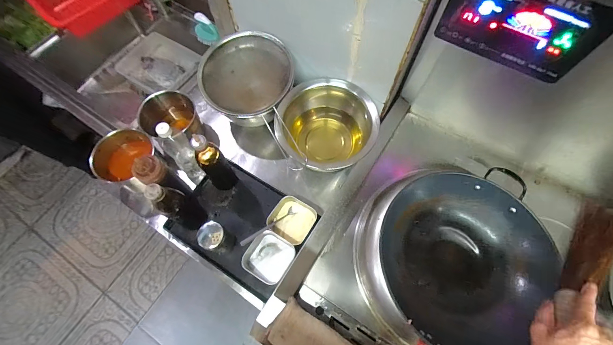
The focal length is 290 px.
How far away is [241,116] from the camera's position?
80.5 cm

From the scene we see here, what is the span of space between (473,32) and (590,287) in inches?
19.42

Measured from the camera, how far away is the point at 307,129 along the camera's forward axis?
0.86 metres

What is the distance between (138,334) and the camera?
135.1cm

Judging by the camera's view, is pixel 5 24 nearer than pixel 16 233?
Yes

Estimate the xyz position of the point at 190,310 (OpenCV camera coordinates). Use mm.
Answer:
(-579, 688, 1430)

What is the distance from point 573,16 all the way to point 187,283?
1594 mm

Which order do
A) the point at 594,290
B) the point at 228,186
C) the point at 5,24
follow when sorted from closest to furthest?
the point at 594,290 → the point at 228,186 → the point at 5,24

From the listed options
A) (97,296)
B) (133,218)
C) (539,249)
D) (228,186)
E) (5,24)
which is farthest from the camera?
(133,218)

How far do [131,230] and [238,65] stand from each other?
3.844 feet

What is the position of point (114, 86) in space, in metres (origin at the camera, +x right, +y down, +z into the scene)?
(-0.749, -0.334, 1.117)

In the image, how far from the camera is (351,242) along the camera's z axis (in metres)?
0.74

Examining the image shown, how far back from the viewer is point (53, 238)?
1568 millimetres

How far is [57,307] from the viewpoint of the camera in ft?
4.38

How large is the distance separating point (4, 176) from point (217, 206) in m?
1.53

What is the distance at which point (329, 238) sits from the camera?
725mm

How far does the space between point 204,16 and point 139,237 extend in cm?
114.4

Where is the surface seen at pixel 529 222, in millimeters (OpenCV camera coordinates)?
(503, 113, 647)

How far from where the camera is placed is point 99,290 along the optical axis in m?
1.39

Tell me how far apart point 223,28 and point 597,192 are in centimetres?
115.0

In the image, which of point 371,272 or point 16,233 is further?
point 16,233

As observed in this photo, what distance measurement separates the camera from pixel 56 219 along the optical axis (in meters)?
1.53
